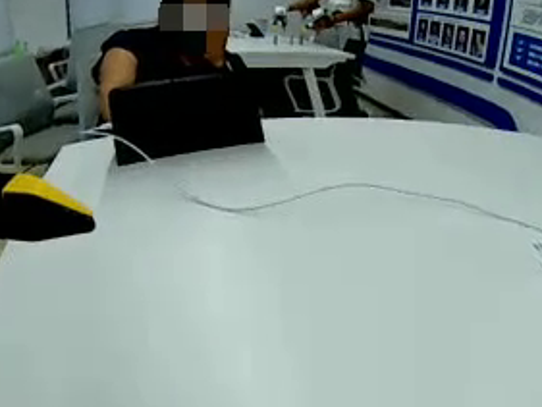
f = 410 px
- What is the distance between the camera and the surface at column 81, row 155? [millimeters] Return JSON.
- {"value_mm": 629}
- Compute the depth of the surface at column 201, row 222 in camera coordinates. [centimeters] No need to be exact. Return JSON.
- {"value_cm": 41}
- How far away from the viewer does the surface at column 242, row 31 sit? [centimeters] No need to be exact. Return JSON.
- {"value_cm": 394}
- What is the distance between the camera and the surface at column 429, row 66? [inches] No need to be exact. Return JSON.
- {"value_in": 129}
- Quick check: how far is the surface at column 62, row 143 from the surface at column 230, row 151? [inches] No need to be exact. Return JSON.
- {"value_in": 64}
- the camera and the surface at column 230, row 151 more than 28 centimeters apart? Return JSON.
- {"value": true}
